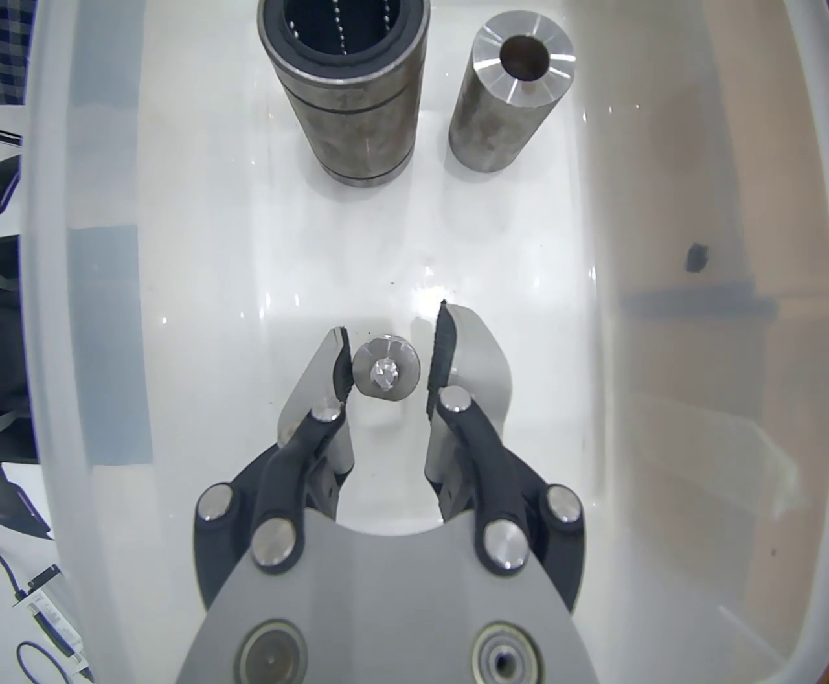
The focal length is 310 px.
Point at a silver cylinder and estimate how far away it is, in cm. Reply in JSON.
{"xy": [522, 57], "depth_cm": 10.8}
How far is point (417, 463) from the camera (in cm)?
16.0
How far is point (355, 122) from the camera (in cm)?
10.3
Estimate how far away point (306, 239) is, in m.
0.155
